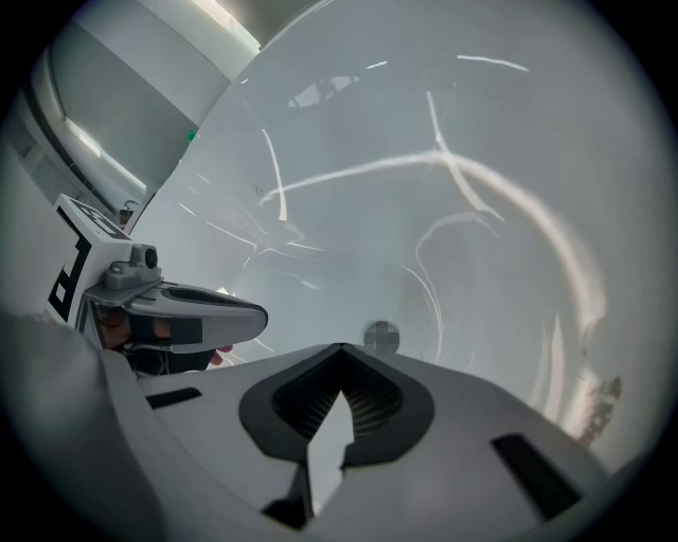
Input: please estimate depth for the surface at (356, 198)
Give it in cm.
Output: about 25.3 cm
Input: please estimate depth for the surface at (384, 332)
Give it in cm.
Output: about 27.7 cm
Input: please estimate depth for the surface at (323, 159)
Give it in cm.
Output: about 22.8 cm
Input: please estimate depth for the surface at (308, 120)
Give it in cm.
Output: about 17.6 cm
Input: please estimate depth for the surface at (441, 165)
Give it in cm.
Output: about 13.9 cm
